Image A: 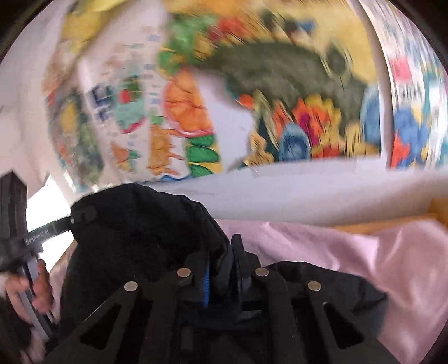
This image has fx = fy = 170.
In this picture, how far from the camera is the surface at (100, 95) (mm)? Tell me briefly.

About 262 millimetres.

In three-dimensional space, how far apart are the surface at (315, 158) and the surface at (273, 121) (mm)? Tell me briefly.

About 82 millimetres apart.

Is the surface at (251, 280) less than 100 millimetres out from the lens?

yes

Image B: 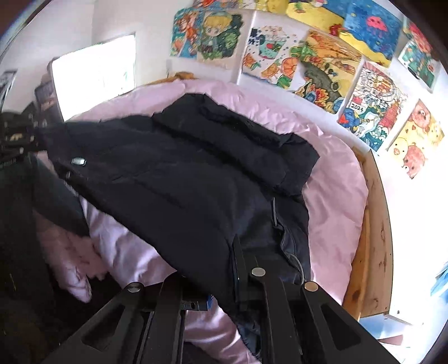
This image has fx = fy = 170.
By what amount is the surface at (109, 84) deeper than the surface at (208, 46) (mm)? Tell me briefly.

Something like 660 millimetres.

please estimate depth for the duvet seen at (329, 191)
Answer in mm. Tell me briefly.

About 422 millimetres.

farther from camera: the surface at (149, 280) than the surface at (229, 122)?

no

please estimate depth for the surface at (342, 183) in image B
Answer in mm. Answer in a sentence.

It's 421 millimetres away.

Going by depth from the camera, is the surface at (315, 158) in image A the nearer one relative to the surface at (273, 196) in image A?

yes

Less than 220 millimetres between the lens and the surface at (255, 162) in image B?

no

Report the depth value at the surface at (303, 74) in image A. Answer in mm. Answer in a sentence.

It's about 155 millimetres away.

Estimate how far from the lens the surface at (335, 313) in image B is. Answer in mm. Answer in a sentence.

It's 44 millimetres away.

